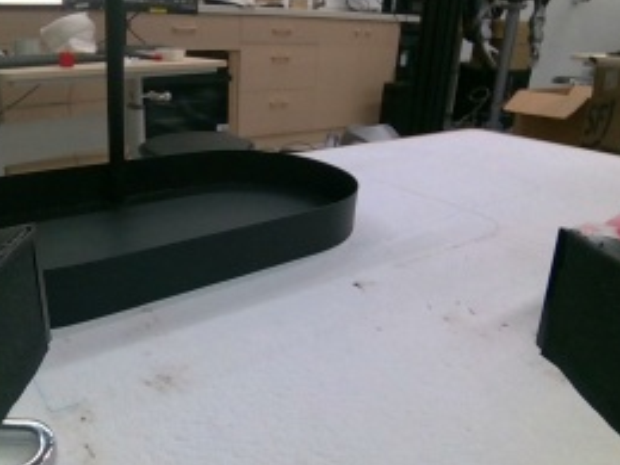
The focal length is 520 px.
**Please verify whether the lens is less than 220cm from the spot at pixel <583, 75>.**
no

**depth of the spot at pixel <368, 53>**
around 358cm

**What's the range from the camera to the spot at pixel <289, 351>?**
around 22cm

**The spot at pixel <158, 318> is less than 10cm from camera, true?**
no

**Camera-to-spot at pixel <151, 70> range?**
around 150cm

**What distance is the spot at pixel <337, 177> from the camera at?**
around 40cm

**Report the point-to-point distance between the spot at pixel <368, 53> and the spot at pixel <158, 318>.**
around 361cm

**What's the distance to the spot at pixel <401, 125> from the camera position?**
around 344cm

